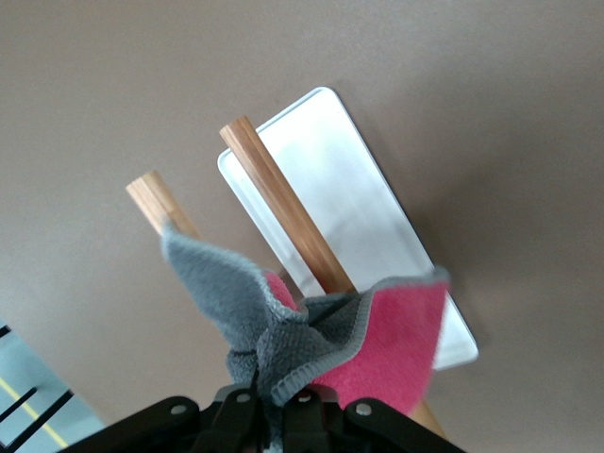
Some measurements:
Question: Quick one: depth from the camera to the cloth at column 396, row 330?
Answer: 173 millimeters

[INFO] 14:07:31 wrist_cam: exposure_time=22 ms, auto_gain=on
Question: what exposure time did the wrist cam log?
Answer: 22 ms

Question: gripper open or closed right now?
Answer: It looks closed on the cloth.

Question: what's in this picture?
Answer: A black gripper at the bottom edge is at a grey and pink cloth, with two wooden sticks and a flat white rectangular object on a plain brownish surface.

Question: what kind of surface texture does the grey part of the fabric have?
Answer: Ribbed, knit-like

